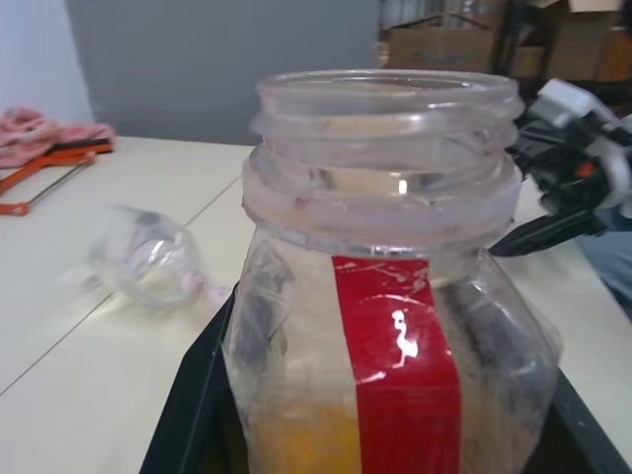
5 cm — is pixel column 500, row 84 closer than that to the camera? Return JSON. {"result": false}
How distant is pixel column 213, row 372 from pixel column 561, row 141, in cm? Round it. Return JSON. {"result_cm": 30}
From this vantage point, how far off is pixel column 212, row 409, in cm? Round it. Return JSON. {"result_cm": 6}
